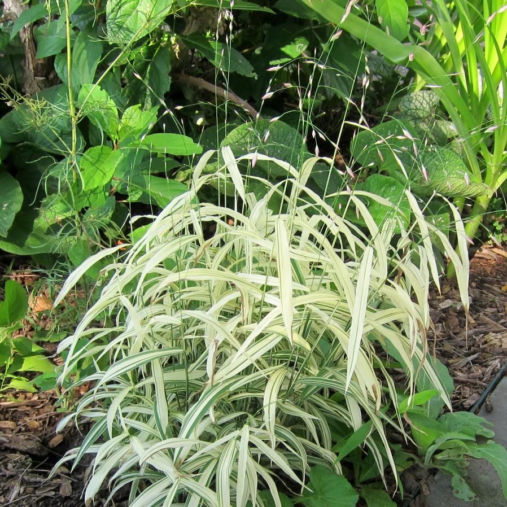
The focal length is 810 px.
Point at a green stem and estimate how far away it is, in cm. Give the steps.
Position in the image: (472, 224)
Edge pixels: (448, 278), (486, 195)
Size in the image = sqrt((486 - 448)^2 + (278 - 195)^2) = 91 px
Real size: about 14.3 cm
Depth = focal length * real size / size in the image = 810 * 14.3 / 91 = 127.3 cm
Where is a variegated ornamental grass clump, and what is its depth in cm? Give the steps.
Position in the image: (251, 342)
Edge pixels: (62, 461), (457, 215)
Size in the image = sqrt((457 - 62)^2 + (461 - 215)^2) = 465 px
Real size: about 50.2 cm
Depth = focal length * real size / size in the image = 810 * 50.2 / 465 = 87.4 cm
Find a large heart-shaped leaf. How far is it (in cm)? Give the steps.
Position in the image: (267, 142)
Edge pixels: (226, 135), (305, 150)
Size in the image = sqrt((305 - 226)^2 + (150 - 135)^2) = 80 px
Real size: about 11.3 cm
Depth = focal length * real size / size in the image = 810 * 11.3 / 80 = 114.4 cm
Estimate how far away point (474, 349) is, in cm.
117.2
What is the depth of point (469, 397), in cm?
108.2
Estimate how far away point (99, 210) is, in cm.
105.4
